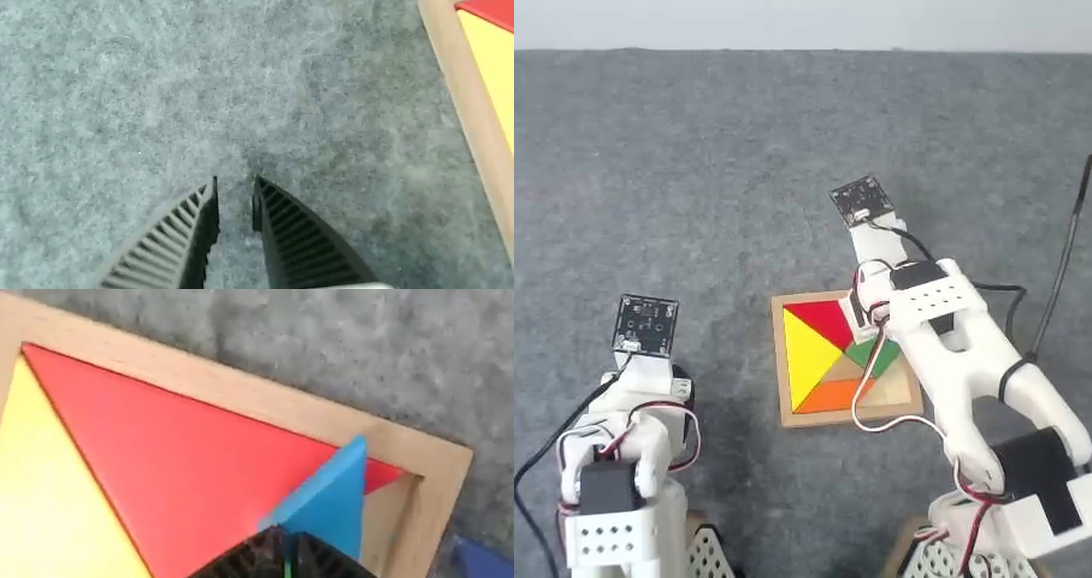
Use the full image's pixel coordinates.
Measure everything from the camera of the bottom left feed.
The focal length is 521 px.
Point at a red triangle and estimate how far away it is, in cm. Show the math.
Pixel: (177, 473)
Endpoints: (132, 539), (181, 395)
Apparent size = sqrt((181 - 132)^2 + (539 - 395)^2) = 152 px
Actual size: about 3.8 cm
Distance from the camera = focal length * actual size / apparent size = 521 * 3.8 / 152 = 13.0 cm
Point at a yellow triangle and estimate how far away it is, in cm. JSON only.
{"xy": [39, 576], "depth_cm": 13.2}
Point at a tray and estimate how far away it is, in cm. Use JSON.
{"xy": [235, 391], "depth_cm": 12.5}
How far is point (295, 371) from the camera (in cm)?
13.4
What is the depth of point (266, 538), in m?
0.12
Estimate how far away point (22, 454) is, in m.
0.13
